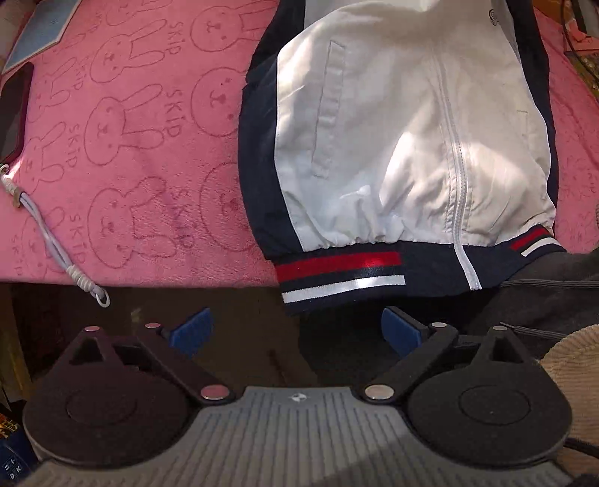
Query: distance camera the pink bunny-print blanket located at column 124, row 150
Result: It's 0.217 meters away.
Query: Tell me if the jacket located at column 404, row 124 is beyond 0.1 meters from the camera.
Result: yes
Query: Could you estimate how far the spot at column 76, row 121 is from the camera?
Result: I'd estimate 0.209 meters.
